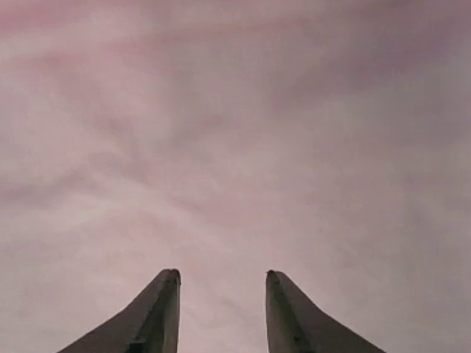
In this picture, the pink cloth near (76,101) is left of the gripper or right? Tell me briefly.
Hmm, left.
What's the along-axis gap between the gripper tips and the pink cloth? Roughly is fine. Tell me briefly.
9 centimeters or so.
